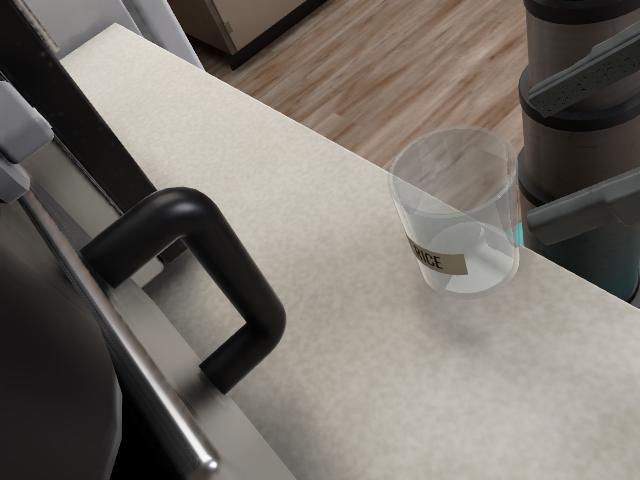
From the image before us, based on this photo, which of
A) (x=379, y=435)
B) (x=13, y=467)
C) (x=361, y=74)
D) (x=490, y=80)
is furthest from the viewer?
(x=361, y=74)

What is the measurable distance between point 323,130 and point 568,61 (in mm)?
1480

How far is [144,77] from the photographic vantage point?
69.2 centimetres

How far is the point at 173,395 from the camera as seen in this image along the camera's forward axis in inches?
6.26

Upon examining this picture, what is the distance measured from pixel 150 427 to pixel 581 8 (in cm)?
51.1

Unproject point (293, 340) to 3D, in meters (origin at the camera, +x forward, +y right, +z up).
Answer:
(0.383, -0.018, -0.068)

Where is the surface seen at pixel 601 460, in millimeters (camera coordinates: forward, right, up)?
(281, 139, -109)

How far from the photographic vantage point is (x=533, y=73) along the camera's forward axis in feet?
1.968

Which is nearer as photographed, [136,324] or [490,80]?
[136,324]

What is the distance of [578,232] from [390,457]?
0.515 ft

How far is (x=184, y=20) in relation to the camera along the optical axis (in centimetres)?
249.4

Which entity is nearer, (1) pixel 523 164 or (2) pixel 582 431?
(2) pixel 582 431

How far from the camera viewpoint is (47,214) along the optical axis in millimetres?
237

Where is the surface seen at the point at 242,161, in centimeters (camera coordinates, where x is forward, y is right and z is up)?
(52.5, -7.2, 7.3)

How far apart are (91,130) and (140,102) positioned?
316 millimetres

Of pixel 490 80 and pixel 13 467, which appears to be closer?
pixel 13 467

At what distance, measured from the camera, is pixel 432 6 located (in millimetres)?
2273

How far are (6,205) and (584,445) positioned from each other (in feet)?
0.921

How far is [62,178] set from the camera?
0.362 meters

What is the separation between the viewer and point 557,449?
0.953 ft

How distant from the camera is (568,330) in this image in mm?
328

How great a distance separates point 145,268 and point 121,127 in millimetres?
264

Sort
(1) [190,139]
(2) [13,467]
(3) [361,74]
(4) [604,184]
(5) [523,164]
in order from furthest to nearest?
(3) [361,74] > (5) [523,164] > (1) [190,139] > (4) [604,184] > (2) [13,467]
